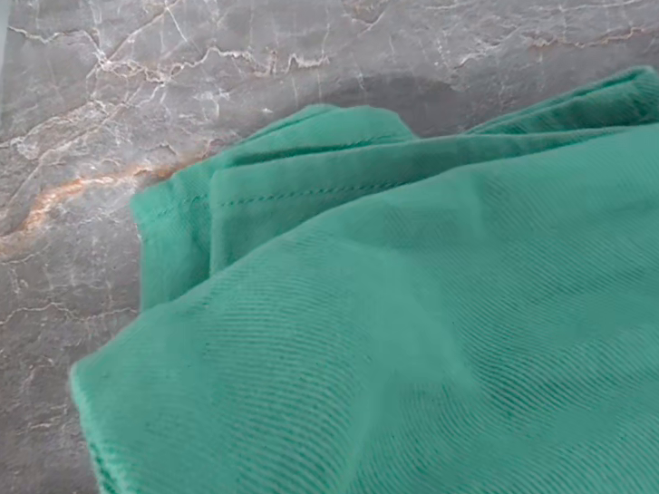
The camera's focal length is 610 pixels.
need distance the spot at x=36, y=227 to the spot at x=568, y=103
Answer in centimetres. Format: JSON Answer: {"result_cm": 21.3}
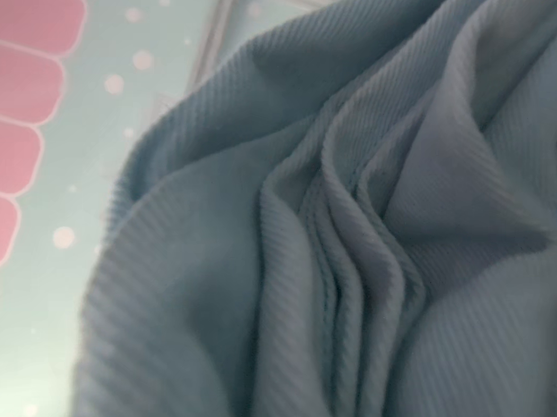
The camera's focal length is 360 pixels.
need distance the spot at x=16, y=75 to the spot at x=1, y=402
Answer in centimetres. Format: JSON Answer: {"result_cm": 44.6}
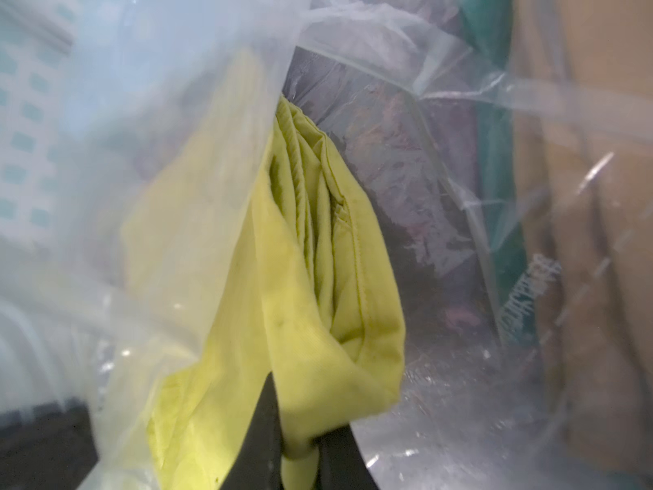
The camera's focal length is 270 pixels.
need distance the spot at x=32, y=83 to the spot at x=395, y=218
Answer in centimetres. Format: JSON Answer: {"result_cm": 72.3}
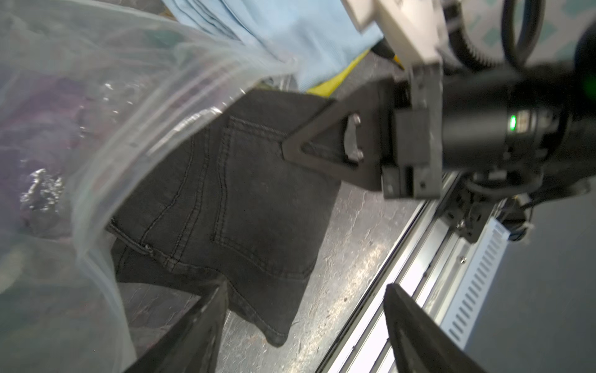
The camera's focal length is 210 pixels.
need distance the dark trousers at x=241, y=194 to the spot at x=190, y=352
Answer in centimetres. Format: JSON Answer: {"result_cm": 11.7}
